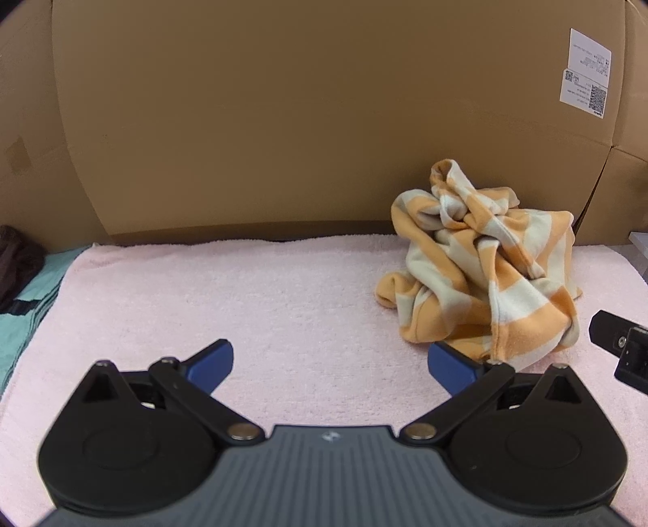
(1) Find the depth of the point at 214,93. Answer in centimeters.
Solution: 25.4
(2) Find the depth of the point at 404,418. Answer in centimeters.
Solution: 18.3
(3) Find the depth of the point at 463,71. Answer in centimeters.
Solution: 21.7
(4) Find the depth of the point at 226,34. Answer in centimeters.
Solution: 21.1
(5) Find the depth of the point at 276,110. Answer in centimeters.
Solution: 26.5
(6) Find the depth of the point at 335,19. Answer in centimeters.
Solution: 19.9
